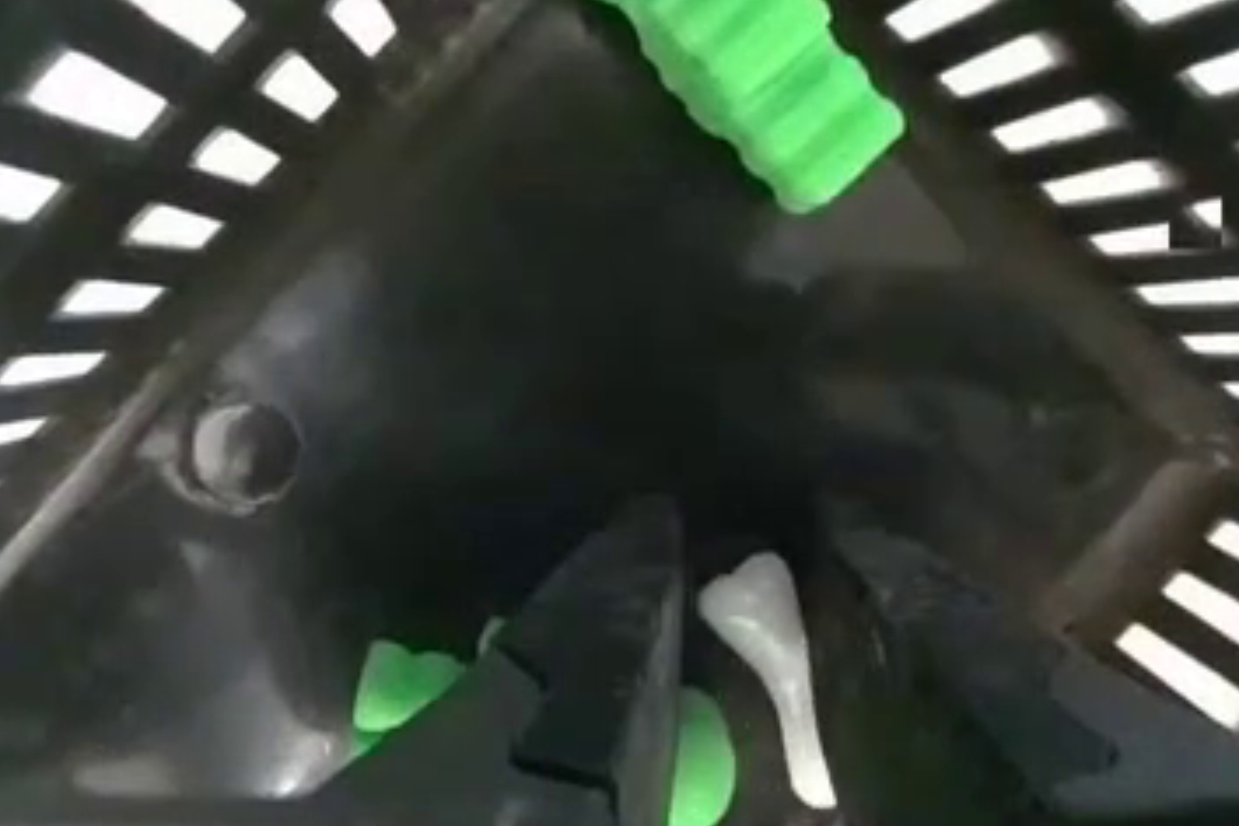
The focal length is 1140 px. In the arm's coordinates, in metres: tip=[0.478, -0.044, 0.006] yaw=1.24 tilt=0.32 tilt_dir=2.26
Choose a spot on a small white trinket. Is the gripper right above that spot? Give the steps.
Small white trinket: at (757, 656)
Going straight down, the gripper lands at: (765, 562)
Gap right in the picture: about -0.002 m
Gap up in the picture: about -0.008 m
Picture right, in the arm's axes = (cos(yaw), sin(yaw)) = (cos(1.24), sin(1.24)) = (0.325, 0.946)
Picture up, in the arm's axes = (-sin(yaw), cos(yaw)) = (-0.946, 0.325)
Move = gap right * picture right + gap up * picture up = -0.002 * (0.325, 0.946) + (-0.008) * (-0.946, 0.325) = (0.007, -0.004) m
Target = tip + move = (0.478, -0.044) + (0.007, -0.004) = (0.485, -0.048) m
Length of the move = sqrt(0.007^2 + (-0.004)^2) = 0.008 m
Lined up (within 0.02 m)? 0.008 < 0.02, so yes
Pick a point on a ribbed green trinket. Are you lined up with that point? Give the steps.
Ribbed green trinket: at (715, 8)
Going straight down, the gripper lands at: (765, 562)
Gap right in the picture: about -0.009 m
Gap up in the picture: about 0.048 m
Picture right, in the arm's axes = (cos(yaw), sin(yaw)) = (cos(1.24), sin(1.24)) = (0.325, 0.946)
Picture up, in the arm's axes = (-sin(yaw), cos(yaw)) = (-0.946, 0.325)
Move = gap right * picture right + gap up * picture up = -0.009 * (0.325, 0.946) + 0.048 * (-0.946, 0.325) = (-0.048, 0.007) m
Target = tip + move = (0.478, -0.044) + (-0.048, 0.007) = (0.430, -0.037) m
Length of the move = sqrt((-0.048)^2 + 0.007^2) = 0.049 m
Lined up (within 0.02 m)? 0.049 >= 0.02, so no
